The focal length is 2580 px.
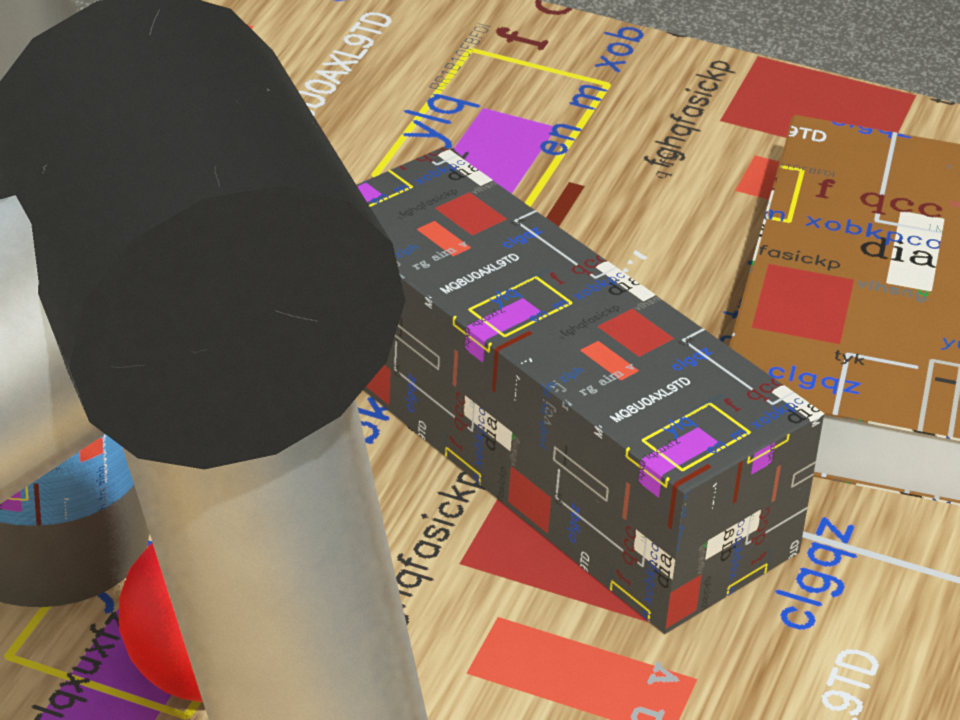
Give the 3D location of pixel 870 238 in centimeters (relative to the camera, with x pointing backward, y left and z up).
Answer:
(-107.8, -16.3, 5.1)

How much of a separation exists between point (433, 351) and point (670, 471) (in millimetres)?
125

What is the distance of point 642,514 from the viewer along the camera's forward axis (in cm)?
91.5

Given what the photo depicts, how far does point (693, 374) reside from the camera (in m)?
0.941

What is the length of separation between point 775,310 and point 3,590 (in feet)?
1.072

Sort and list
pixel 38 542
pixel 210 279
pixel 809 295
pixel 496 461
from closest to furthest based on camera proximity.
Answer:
pixel 210 279 → pixel 38 542 → pixel 496 461 → pixel 809 295

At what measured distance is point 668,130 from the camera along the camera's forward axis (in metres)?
1.192

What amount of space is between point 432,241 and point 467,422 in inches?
2.86

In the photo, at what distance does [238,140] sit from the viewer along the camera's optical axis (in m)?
0.516

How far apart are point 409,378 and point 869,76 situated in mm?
1927

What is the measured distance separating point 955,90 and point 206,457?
238.6 cm

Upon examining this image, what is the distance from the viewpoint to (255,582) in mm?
588

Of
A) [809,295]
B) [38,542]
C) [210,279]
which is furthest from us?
[809,295]

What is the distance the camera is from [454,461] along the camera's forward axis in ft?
3.281

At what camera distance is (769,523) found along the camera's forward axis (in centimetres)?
94.4

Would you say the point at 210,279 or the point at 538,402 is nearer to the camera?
the point at 210,279

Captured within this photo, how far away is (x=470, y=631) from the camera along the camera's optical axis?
93.1 cm

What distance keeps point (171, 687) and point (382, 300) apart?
1.224 ft

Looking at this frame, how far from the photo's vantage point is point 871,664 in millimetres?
929

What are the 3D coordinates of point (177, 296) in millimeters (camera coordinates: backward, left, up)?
(-512, 60, 13)

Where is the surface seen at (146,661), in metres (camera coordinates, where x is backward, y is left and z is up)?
(-0.872, 0.113, -0.102)

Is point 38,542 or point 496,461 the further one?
point 496,461

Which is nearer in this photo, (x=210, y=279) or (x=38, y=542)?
(x=210, y=279)
